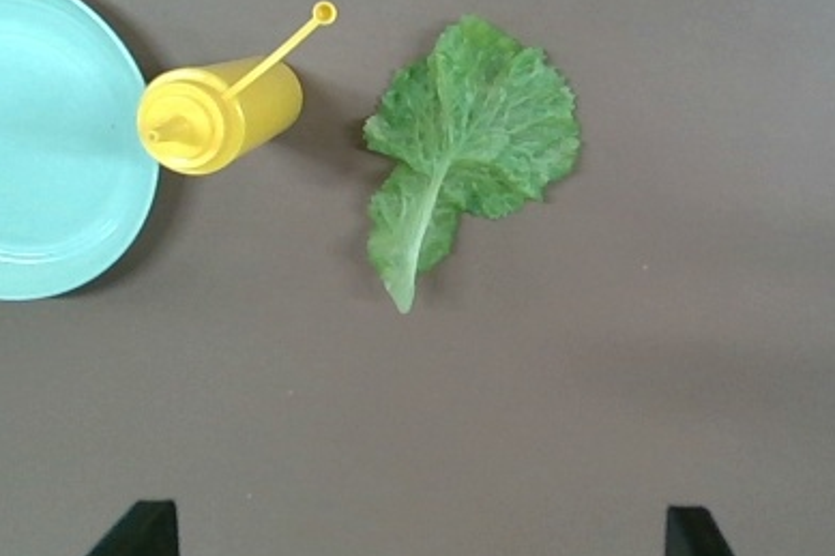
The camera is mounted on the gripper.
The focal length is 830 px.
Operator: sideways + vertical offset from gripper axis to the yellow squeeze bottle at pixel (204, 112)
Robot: Go 0.106 m left and 0.084 m up.
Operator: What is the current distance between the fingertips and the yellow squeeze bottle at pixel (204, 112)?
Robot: It measures 0.241 m.
